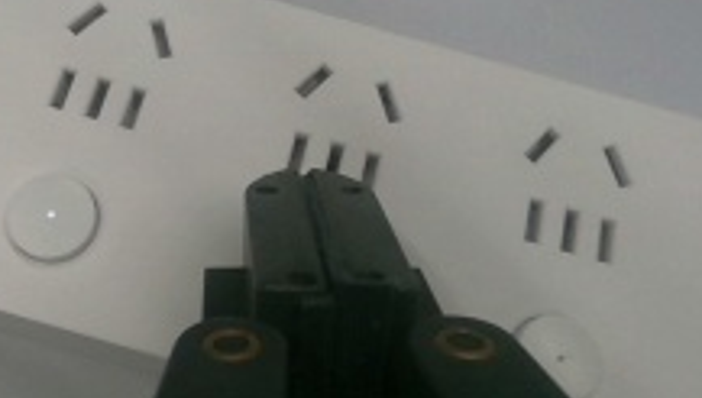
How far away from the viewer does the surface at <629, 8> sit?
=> Approximately 7.3 inches
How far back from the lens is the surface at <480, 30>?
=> Approximately 6.9 inches
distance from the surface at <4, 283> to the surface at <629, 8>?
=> Approximately 6.3 inches
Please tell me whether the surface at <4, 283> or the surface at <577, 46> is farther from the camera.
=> The surface at <577, 46>
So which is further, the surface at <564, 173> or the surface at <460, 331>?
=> The surface at <564, 173>
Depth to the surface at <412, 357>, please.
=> Approximately 2.7 inches
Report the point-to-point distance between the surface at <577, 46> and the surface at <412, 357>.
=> Approximately 5.2 inches
